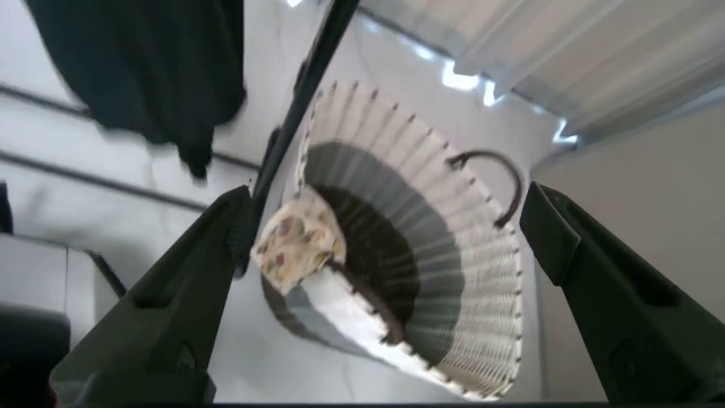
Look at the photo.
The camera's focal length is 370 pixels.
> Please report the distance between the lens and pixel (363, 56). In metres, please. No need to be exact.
~1.22 metres
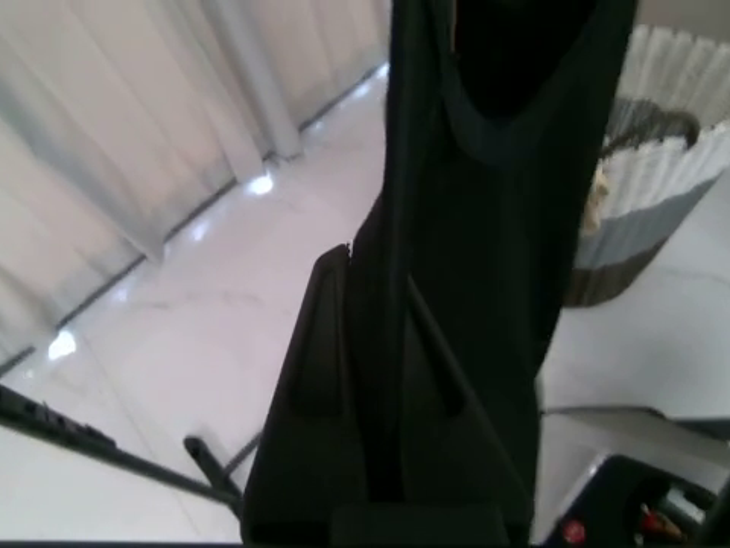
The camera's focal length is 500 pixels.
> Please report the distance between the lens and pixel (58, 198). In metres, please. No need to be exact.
~1.23 metres
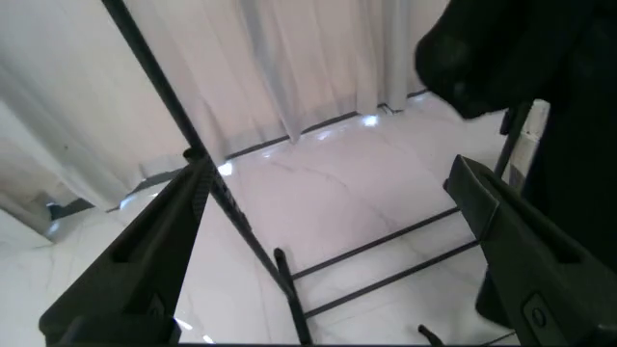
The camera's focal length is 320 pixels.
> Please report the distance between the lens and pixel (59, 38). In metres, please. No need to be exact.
~1.03 metres
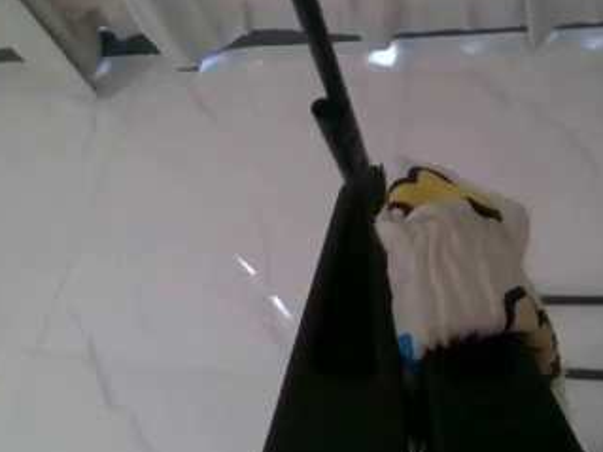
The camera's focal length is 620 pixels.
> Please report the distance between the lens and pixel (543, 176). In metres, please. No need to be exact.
~1.33 metres
